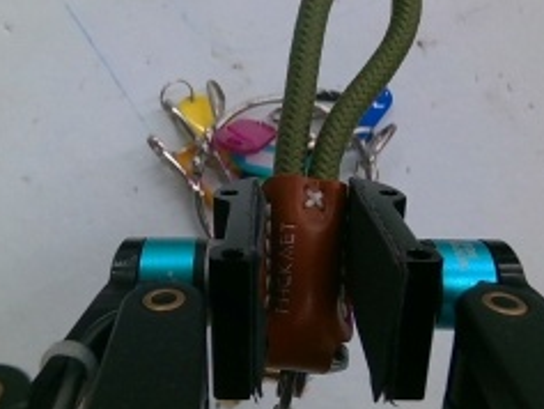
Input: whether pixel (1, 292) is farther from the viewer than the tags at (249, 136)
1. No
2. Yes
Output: 1.
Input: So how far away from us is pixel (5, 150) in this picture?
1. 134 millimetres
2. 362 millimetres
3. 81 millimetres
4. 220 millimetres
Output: 4.
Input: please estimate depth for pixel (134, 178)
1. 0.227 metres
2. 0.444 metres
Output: 1.
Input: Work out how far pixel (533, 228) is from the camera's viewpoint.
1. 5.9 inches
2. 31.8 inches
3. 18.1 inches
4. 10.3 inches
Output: 4.
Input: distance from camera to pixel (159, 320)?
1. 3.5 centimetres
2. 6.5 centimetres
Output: 2.
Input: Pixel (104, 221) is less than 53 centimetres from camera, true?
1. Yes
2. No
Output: 1.
